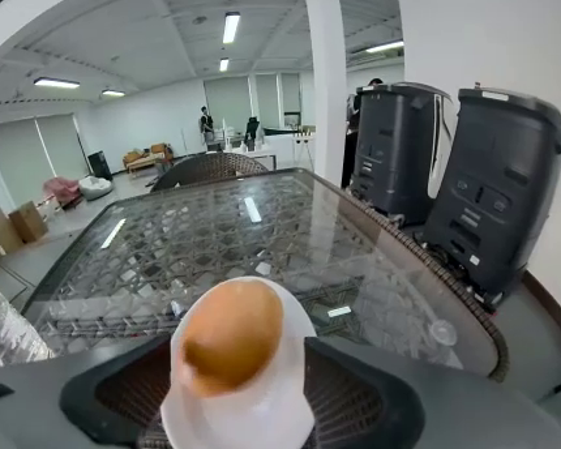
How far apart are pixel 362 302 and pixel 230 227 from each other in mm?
228

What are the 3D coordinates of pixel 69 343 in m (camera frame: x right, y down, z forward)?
(-0.231, 0.137, 0.118)

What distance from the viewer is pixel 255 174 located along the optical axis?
1.783 ft

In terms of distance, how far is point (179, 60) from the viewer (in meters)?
3.155

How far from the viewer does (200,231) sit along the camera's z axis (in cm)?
31.9

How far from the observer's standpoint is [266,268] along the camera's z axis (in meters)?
0.248

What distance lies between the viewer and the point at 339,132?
174.6 centimetres

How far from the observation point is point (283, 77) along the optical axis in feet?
16.575

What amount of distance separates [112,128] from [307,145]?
5.532 metres

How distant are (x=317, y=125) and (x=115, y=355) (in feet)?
6.779

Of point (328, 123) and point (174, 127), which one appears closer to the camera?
point (328, 123)

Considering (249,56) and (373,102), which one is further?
(249,56)

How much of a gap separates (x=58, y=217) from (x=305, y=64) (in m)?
7.138

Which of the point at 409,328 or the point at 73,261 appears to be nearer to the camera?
the point at 409,328

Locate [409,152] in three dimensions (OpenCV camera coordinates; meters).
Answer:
(0.875, -0.483, 1.240)

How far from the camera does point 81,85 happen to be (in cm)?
236.1

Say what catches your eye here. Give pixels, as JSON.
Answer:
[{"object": "food", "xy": [227, 337]}, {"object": "plate", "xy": [242, 420]}]

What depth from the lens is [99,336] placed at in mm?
140
